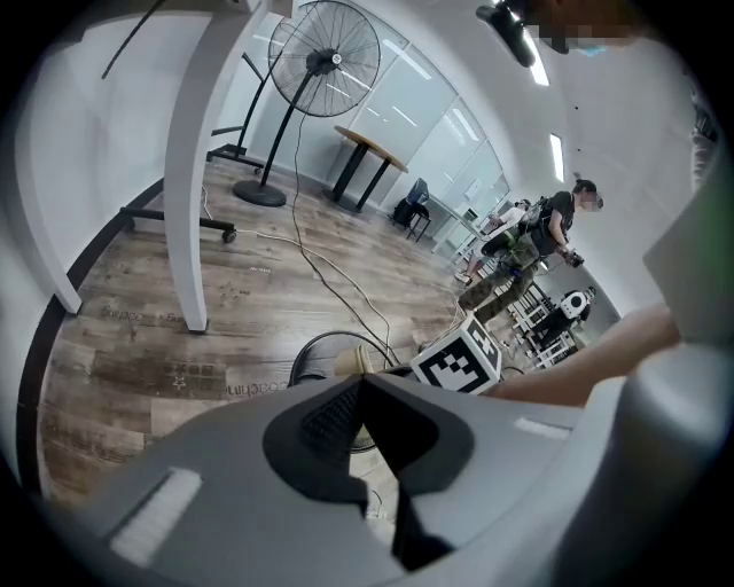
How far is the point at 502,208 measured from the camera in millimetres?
3822

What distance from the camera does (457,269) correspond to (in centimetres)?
306.4

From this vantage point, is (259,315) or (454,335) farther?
(259,315)

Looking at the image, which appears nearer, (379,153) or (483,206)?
(379,153)

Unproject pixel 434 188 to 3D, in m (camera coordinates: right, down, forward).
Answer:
(1.384, -2.002, 2.943)

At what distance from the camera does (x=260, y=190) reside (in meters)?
1.066

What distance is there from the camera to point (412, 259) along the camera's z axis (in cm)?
190.2

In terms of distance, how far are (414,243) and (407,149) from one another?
154.6cm

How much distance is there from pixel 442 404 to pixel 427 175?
3.579m

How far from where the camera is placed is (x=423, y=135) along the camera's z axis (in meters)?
2.108

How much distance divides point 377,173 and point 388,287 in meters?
1.636

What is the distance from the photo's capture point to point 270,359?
0.486 m

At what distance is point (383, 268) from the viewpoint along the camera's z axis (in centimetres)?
132.1

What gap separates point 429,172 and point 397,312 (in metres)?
2.964

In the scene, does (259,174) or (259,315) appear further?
(259,174)

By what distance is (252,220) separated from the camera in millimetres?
873

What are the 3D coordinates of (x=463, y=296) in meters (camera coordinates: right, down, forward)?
(1.154, 0.060, 1.816)
